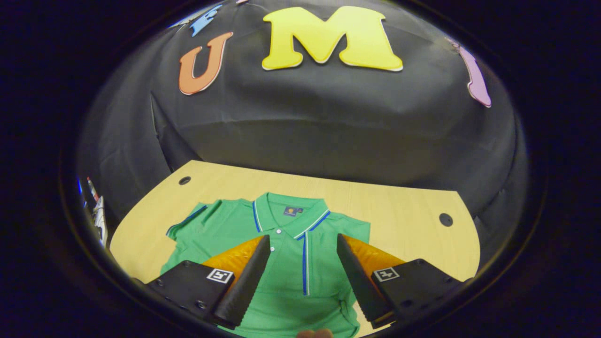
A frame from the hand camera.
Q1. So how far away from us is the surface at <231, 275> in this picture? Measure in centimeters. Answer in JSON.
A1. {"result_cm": 6.3}

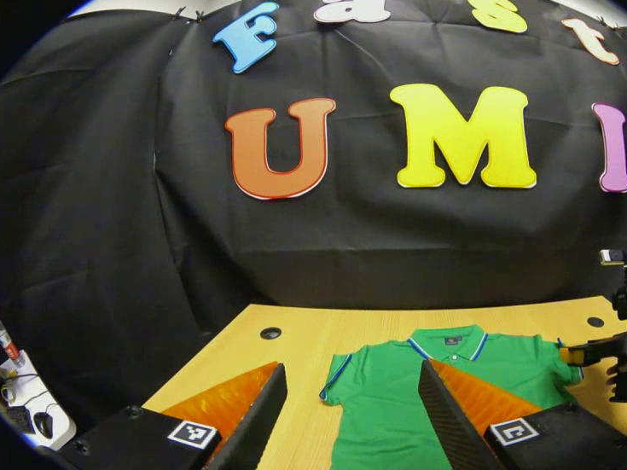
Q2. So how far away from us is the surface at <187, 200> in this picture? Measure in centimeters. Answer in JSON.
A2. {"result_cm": 71.0}

